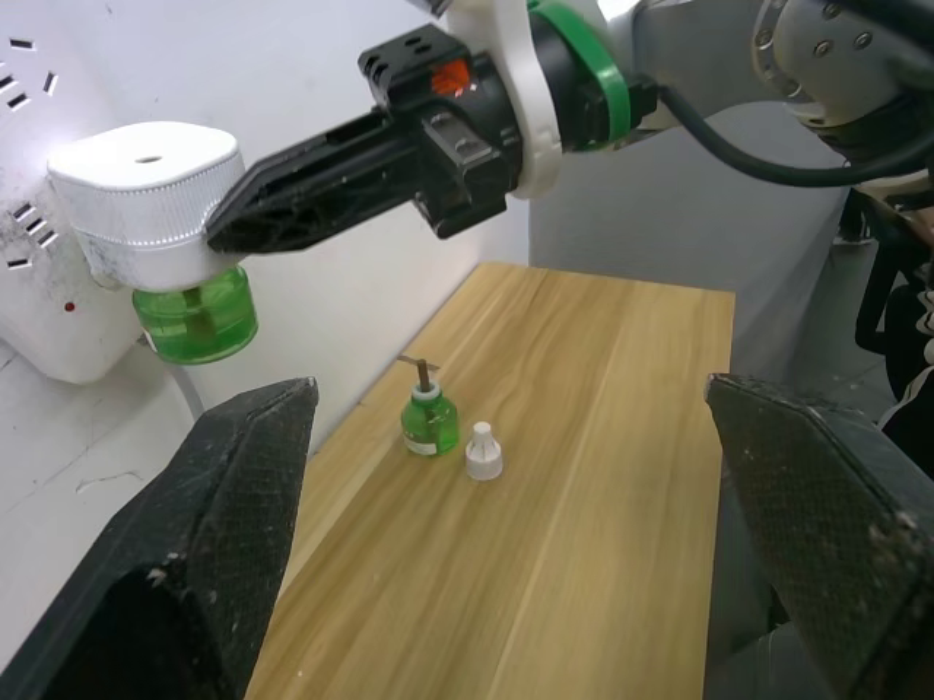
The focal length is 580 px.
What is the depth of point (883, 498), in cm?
6.3
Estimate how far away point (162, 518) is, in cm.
6.2
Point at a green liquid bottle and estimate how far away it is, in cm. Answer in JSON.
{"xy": [194, 318], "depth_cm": 20.0}
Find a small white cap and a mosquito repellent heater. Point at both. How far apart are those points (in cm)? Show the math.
Small white cap: pixel (485, 457), depth ≈ 40.5 cm
Mosquito repellent heater: pixel (146, 183), depth ≈ 16.7 cm
Offset across the image ≈ 16.4 cm
Depth offset = 40.5 − 16.7 = 23.8 cm
Distance = √(offset across the image² + depth offset²) = √(16.4² + 23.8²) = 28.9 cm
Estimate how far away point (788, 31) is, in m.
0.19
